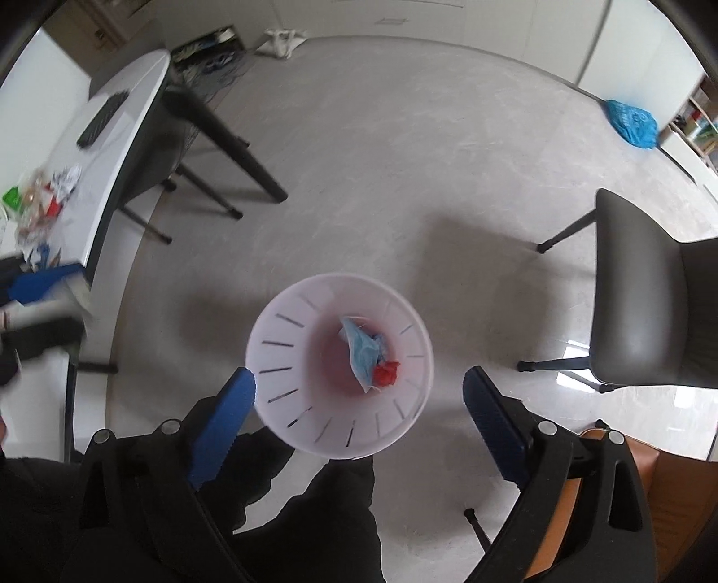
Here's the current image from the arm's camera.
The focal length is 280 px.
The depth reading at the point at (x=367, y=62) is 114.2 cm.
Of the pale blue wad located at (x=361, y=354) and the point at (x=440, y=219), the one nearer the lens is the pale blue wad located at (x=361, y=354).
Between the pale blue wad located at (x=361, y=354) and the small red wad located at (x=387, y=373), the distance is 6.1 cm.
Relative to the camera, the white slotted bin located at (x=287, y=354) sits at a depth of 45.8 cm.
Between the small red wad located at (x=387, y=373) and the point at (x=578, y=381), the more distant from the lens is the point at (x=578, y=381).
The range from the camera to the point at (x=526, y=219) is 85.7 cm.
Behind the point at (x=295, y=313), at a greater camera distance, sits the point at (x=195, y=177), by 37.5 cm.
